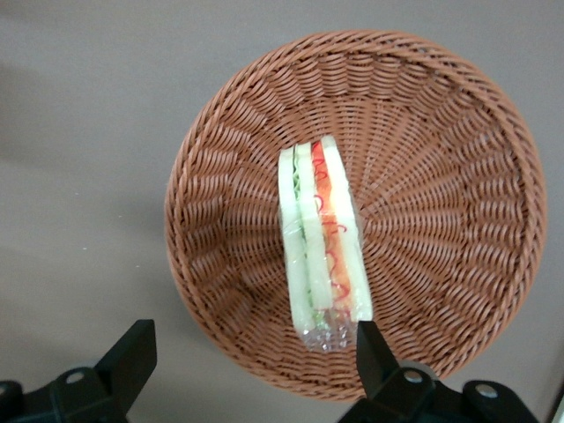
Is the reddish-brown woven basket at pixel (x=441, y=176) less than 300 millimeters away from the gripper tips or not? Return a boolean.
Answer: True
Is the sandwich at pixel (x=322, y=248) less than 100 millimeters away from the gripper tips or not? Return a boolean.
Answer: True
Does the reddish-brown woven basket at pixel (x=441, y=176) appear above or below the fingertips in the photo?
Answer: Above
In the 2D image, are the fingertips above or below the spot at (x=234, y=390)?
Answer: Above
